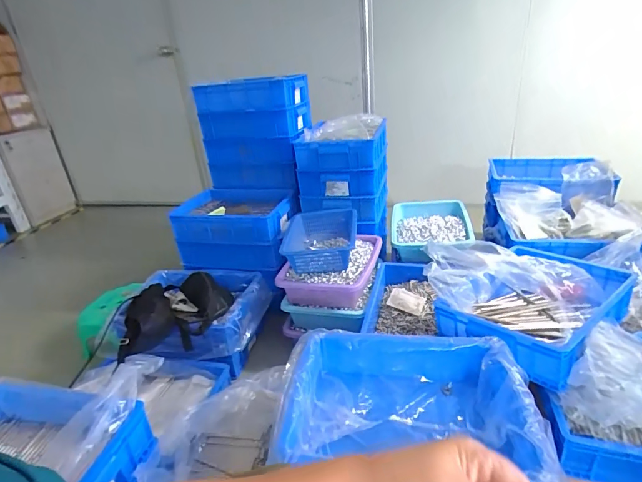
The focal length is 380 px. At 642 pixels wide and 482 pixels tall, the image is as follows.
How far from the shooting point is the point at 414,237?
1406 millimetres

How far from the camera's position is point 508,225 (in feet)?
4.174

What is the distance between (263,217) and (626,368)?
1.060 m

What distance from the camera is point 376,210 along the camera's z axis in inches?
53.15

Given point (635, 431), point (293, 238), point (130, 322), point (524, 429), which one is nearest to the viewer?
point (524, 429)

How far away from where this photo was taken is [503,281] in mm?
1047

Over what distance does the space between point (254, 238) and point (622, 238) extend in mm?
1134

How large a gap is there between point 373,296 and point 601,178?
865 mm

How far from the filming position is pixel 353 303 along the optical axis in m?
1.189

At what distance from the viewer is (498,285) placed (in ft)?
3.459

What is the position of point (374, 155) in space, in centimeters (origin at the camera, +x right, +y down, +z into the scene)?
(18.3, -29.4, 130.3)

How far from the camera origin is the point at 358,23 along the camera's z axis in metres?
1.605

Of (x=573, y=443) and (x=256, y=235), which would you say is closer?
(x=573, y=443)

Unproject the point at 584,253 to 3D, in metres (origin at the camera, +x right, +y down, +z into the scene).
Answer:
(0.791, 0.038, 1.141)

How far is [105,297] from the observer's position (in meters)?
1.429

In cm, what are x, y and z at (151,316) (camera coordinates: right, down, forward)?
(-49.1, 21.8, 110.2)

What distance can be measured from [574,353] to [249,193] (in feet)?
4.020

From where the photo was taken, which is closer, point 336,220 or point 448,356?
point 448,356

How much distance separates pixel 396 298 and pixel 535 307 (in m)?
0.425

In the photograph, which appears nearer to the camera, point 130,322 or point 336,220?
point 130,322

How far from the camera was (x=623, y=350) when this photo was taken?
2.376 ft

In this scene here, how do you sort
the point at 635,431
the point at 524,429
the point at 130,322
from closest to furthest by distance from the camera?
1. the point at 524,429
2. the point at 635,431
3. the point at 130,322

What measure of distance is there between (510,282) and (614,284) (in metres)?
0.233
